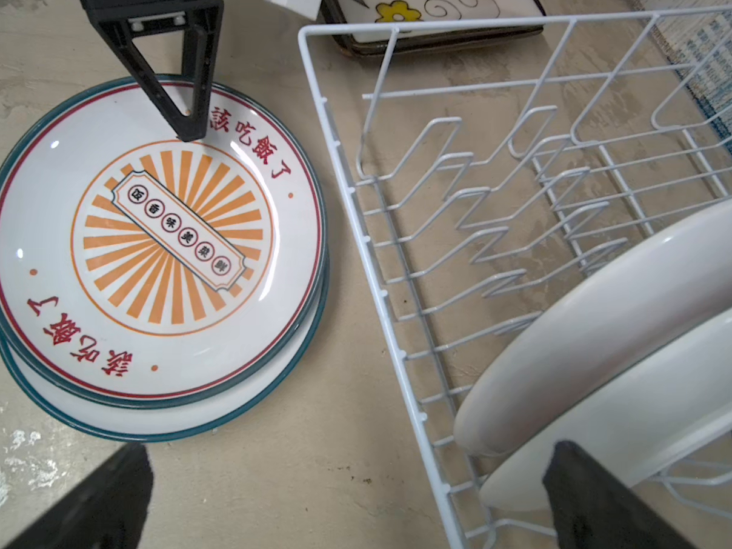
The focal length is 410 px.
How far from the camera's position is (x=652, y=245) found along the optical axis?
0.154 m

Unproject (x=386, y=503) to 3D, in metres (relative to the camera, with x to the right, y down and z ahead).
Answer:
(0.012, 0.132, 0.268)

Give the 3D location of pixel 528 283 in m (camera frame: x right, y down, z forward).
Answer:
(0.131, 0.005, 0.341)

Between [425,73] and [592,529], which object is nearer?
[592,529]

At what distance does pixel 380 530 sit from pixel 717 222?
23.0 cm

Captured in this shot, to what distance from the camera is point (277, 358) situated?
25.8 centimetres

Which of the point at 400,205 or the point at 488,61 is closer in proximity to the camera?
the point at 400,205

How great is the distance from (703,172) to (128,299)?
545 mm

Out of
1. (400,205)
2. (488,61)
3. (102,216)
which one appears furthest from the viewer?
(488,61)

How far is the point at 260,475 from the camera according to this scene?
0.838ft

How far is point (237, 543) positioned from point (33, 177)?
0.794 feet

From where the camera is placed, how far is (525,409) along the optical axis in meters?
0.178

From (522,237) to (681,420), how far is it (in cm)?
20.9

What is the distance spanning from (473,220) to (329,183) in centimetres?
12.5

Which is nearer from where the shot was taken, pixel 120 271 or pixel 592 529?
pixel 592 529

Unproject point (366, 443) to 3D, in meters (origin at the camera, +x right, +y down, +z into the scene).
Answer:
(0.000, 0.101, 0.275)

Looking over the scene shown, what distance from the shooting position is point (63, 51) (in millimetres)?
307

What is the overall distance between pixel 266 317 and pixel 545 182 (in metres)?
0.275

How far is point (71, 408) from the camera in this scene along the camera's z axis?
23.0 cm

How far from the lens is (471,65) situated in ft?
1.334

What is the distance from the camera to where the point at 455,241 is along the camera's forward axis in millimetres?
338

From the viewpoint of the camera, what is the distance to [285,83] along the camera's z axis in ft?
1.136

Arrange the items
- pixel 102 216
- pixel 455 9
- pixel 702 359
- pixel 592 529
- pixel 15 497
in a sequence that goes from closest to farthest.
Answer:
pixel 592 529 → pixel 702 359 → pixel 15 497 → pixel 102 216 → pixel 455 9
